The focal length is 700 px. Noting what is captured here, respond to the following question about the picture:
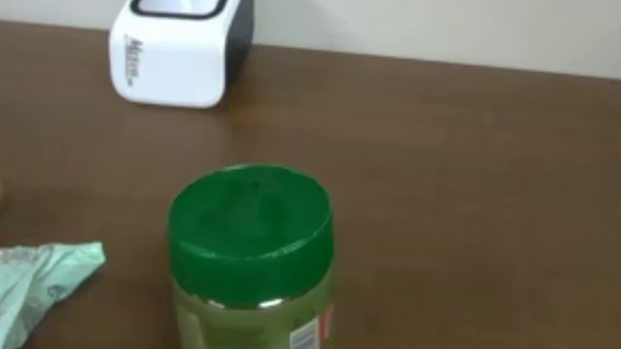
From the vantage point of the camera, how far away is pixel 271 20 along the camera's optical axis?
642 mm

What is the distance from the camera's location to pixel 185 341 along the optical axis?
303 mm

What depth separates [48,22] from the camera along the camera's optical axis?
705 mm

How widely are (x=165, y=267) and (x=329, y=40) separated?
31.7cm

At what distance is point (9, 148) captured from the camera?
1.641 ft

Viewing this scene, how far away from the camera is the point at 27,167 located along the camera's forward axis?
1.566ft

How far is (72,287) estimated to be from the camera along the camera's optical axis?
34.1 centimetres

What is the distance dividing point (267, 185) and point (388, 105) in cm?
26.7

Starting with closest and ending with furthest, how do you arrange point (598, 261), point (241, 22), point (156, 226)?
1. point (598, 261)
2. point (156, 226)
3. point (241, 22)

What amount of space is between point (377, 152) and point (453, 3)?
183mm

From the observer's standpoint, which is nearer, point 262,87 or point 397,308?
point 397,308

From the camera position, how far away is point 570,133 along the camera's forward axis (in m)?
0.51

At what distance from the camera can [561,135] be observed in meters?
0.51

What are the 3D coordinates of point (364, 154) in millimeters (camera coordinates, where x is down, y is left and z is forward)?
(-14, -38, 484)

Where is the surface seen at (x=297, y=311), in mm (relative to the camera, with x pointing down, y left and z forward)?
(53, 4, 278)

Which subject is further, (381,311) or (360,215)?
(360,215)

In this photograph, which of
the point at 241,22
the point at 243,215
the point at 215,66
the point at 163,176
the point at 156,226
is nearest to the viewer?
the point at 243,215

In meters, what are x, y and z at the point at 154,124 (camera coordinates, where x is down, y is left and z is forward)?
(-0.037, 0.113, 0.525)

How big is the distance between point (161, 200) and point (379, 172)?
14.1 centimetres

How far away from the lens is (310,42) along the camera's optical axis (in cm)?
64.4

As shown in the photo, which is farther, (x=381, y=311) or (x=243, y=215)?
(x=381, y=311)

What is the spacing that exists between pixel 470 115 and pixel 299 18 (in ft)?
0.63

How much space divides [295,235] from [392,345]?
9.7 centimetres
